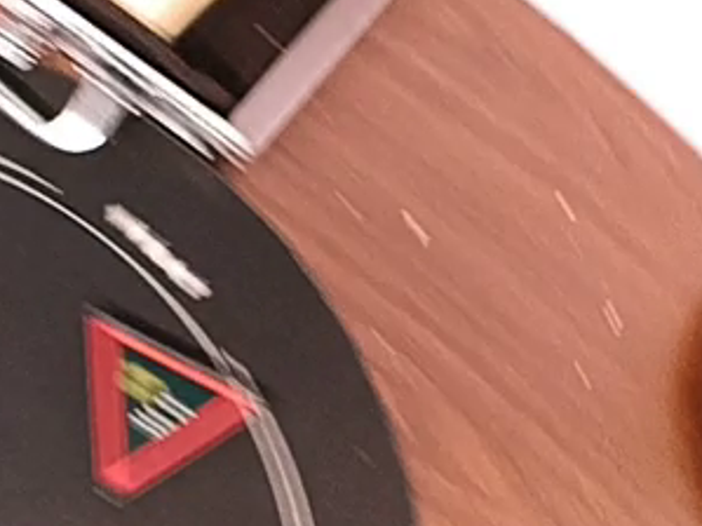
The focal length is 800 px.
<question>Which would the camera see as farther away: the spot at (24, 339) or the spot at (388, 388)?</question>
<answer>the spot at (388, 388)</answer>
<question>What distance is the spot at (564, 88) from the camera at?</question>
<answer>about 41.3 cm</answer>
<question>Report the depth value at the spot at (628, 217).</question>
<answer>about 40.4 cm</answer>
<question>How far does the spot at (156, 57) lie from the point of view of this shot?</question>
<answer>about 29.4 cm</answer>
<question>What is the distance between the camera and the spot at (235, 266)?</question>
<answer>about 31.7 cm</answer>
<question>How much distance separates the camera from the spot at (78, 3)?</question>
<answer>about 29.1 cm</answer>
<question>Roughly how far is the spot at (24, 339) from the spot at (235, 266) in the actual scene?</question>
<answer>about 8.9 cm</answer>
